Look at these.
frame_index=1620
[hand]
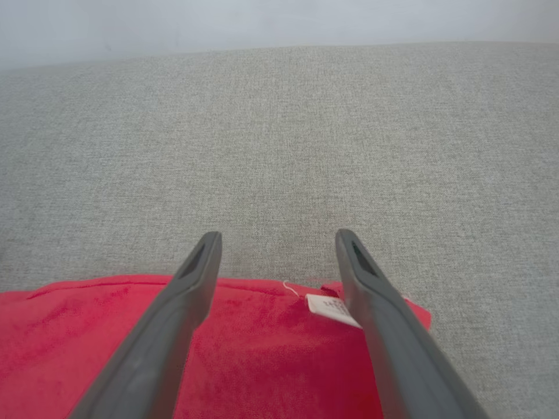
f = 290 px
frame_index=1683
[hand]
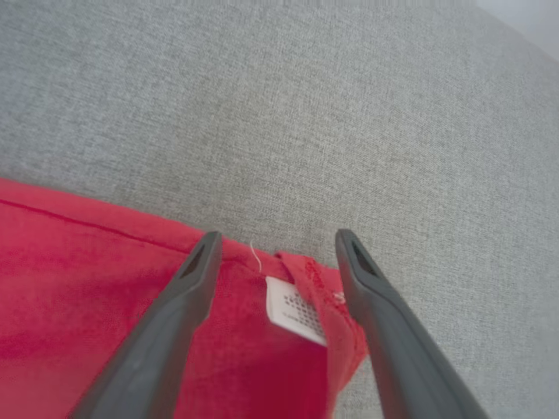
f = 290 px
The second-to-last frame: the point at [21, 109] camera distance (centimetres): 23.0
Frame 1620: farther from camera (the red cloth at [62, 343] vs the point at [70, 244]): point at [70, 244]
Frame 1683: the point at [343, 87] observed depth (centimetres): 15.2
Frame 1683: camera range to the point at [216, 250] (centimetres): 9.8
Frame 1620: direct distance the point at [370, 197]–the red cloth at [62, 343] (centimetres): 17.4
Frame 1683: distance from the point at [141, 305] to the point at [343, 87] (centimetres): 14.0
